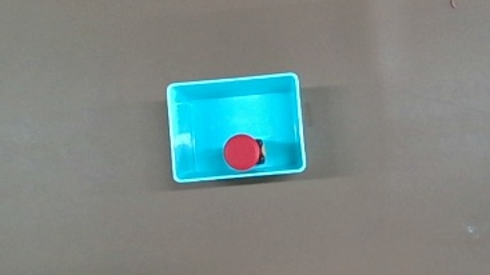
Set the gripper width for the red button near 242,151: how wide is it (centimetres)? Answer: 4.2 cm.
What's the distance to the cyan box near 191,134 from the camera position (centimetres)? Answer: 62.8 cm.
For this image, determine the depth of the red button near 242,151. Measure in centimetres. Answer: 54.5 cm.
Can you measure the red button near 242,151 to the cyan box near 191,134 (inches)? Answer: 4.4 in.
